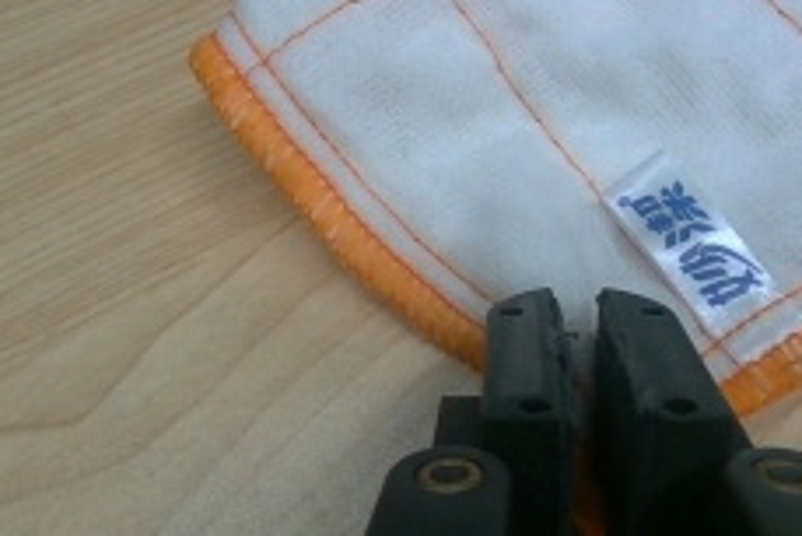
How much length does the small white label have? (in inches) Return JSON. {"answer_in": 1.0}
